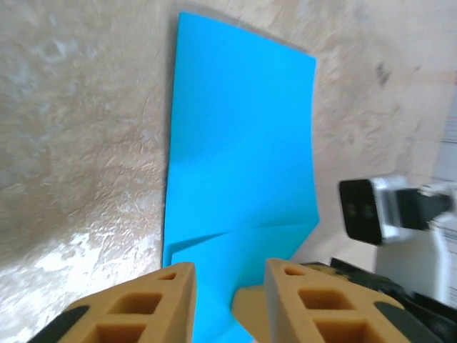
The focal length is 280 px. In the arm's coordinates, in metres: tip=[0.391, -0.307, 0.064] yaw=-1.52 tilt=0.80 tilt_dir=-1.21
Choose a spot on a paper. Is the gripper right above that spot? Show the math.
Paper: pixel (241, 207)
Spot straight below the gripper: (158, 228)
Error right in the picture ≈ 0.051 m
Error up in the picture ≈ -0.002 m
Picture right, in the arm's axes = (cos(yaw), sin(yaw)) = (cos(-1.52), sin(-1.52)) = (0.051, -0.999)
Picture up, in the arm's axes = (-sin(yaw), cos(yaw)) = (0.999, 0.051)
Move = error right × picture right + error up × picture up = 0.051 × (0.051, -0.999) + (-0.002) × (0.999, 0.051) = (0.001, -0.051) m
New position = tip + move = (0.391, -0.307) + (0.001, -0.051) = (0.392, -0.358) m
Length of the move = √(0.001² + (-0.051)²) = 0.051 m
Lined up (within 0.02 m)? 0.051 ≥ 0.02, so no
